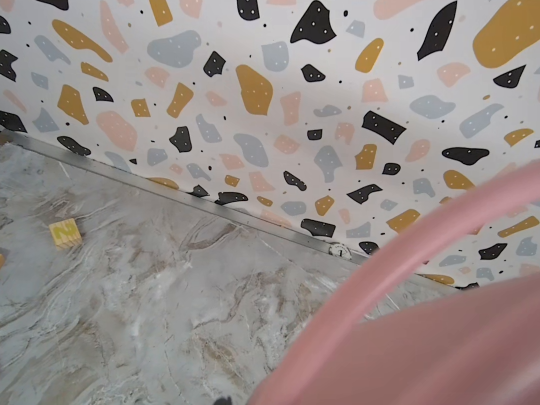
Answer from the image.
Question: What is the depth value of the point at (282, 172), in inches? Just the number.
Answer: 19.3

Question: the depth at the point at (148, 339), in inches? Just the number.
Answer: 14.7

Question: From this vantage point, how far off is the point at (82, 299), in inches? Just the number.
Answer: 14.7

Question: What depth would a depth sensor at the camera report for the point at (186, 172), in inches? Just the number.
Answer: 20.1

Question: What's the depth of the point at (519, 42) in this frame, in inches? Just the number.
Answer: 13.5

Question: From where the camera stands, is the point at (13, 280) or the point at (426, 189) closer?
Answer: point at (13, 280)

